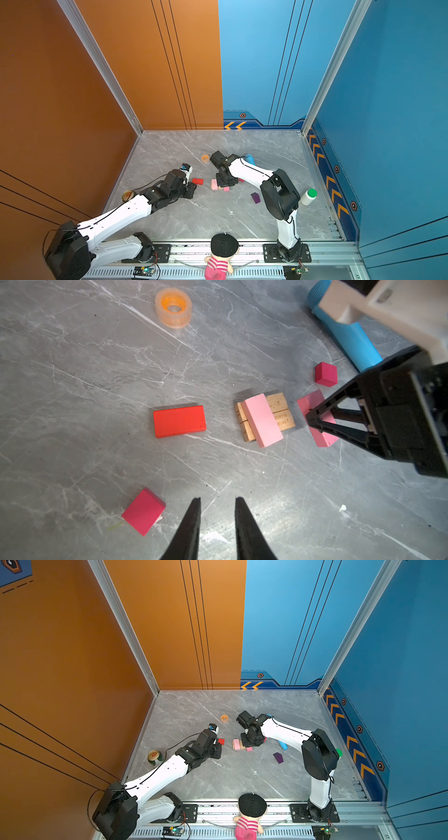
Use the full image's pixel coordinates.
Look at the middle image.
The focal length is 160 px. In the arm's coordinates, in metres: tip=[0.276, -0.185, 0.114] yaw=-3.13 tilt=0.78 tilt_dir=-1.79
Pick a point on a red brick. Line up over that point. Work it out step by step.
Red brick: at (179, 420)
Going straight down, the gripper lands at: (198, 488)
Gap right in the picture ≈ -0.027 m
Gap up in the picture ≈ 0.073 m
Picture right, in the arm's axes = (cos(yaw), sin(yaw)) = (cos(-3.13), sin(-3.13)) = (-1.000, -0.012)
Picture up, in the arm's axes = (-sin(yaw), cos(yaw)) = (0.012, -1.000)
Move = gap right · picture right + gap up · picture up = -0.027 · (-1.000, -0.012) + 0.073 · (0.012, -1.000) = (0.028, -0.073) m
New position = tip + move = (0.276, -0.185) + (0.028, -0.073) = (0.304, -0.258) m
Distance to move = √(0.028² + (-0.073)²) = 0.078 m
Lined up before the move (within 0.02 m)? 0.078 ≥ 0.02, so no
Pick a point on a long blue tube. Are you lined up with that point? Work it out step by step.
Long blue tube: at (348, 336)
Going straight down, the gripper lands at: (198, 488)
Gap right in the picture ≈ 0.254 m
Gap up in the picture ≈ 0.225 m
Picture right, in the arm's axes = (cos(yaw), sin(yaw)) = (cos(-3.13), sin(-3.13)) = (-1.000, -0.012)
Picture up, in the arm's axes = (-sin(yaw), cos(yaw)) = (0.012, -1.000)
Move = gap right · picture right + gap up · picture up = 0.254 · (-1.000, -0.012) + 0.225 · (0.012, -1.000) = (-0.251, -0.228) m
New position = tip + move = (0.276, -0.185) + (-0.251, -0.228) = (0.025, -0.413) m
Distance to move = √((-0.251)² + (-0.228)²) = 0.339 m
Lined up (within 0.02 m)? 0.339 ≥ 0.02, so no
